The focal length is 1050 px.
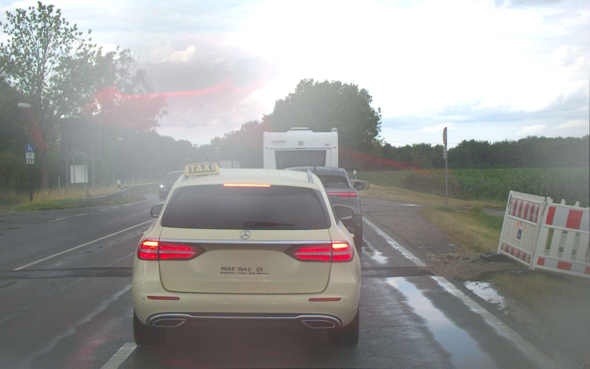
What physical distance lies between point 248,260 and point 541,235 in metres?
7.77

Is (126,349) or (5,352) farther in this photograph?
(5,352)

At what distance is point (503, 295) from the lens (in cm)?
1403

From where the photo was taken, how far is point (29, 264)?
1652 cm

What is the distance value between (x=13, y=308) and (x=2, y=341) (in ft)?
7.76

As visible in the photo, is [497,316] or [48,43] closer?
[497,316]

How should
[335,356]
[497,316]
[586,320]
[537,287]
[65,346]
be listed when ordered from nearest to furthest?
[335,356] → [65,346] → [586,320] → [497,316] → [537,287]

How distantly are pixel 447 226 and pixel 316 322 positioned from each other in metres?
21.1

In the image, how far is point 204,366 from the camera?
24.8ft

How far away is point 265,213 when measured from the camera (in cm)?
767

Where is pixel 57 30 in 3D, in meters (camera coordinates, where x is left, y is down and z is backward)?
(14.42, -9.16, -64.50)

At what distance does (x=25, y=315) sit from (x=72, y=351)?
2.75 m

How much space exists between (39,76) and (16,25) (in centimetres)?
447

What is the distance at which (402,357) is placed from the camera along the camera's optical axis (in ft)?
26.8

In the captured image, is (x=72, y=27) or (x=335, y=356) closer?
(x=335, y=356)

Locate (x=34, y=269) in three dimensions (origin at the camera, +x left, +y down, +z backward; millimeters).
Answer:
(3864, 1318, -15733)

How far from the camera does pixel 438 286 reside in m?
13.5

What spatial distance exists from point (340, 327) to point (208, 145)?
1668 mm

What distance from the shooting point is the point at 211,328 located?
24.9ft

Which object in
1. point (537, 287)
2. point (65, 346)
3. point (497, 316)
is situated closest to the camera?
point (65, 346)

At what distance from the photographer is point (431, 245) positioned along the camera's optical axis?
2122 centimetres

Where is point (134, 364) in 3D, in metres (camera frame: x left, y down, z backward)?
(1.18, 1.36, -7.83)

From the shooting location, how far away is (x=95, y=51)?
215 feet
